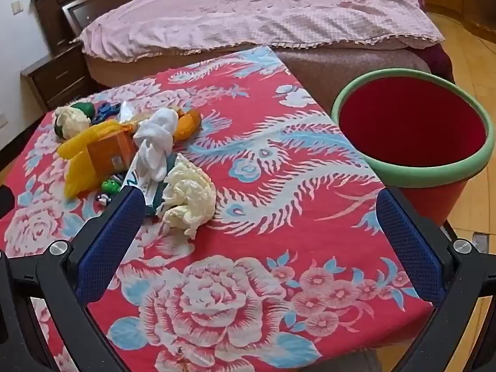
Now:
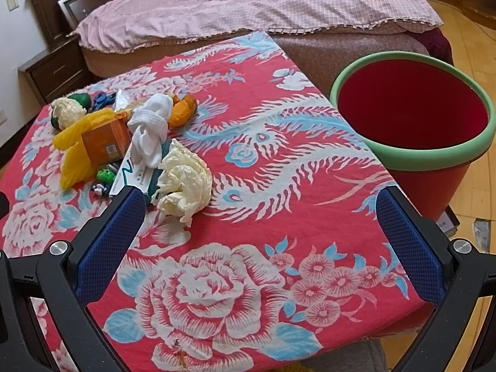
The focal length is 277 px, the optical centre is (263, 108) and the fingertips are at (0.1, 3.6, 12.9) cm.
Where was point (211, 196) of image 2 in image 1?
[215, 209]
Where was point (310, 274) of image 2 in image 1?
[311, 286]
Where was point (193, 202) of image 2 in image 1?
[198, 216]
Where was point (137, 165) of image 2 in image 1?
[143, 178]
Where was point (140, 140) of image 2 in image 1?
[146, 153]
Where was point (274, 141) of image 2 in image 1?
[277, 158]
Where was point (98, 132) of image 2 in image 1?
[104, 143]
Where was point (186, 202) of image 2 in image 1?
[191, 216]
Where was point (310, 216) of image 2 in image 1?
[311, 231]
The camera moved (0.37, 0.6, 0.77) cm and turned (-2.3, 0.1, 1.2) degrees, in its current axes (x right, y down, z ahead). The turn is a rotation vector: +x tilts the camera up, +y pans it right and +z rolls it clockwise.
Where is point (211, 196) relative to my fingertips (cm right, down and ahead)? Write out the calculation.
In image 1: (215, 209)
Lens distortion: small
Without the rotation = (215, 209) rotated by (2.3, -0.1, -1.2) degrees = (217, 198)
Parallax in x = 217 − 211 = 6 px, too small to triangulate
Depth ≈ 24.4 cm
Right of the camera ≈ -4.8 cm
Down from the camera ≈ 8.1 cm
From the fingertips = (right, down, depth) − fingertips = (-4.8, 8.1, 24.4) − (0.1, 3.6, 12.9) = (-4.9, 4.5, 11.5) cm
Between the fingers? no
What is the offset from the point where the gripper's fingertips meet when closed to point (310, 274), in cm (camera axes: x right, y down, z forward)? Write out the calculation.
In image 1: (311, 286)
Lens distortion: too large to triangulate
Depth ≈ 16.7 cm
Right of the camera ≈ 3.3 cm
Down from the camera ≈ 11.6 cm
From the fingertips = (right, down, depth) − fingertips = (3.3, 11.6, 16.7) − (0.1, 3.6, 12.9) = (3.2, 8.0, 3.8) cm
Between the fingers? no
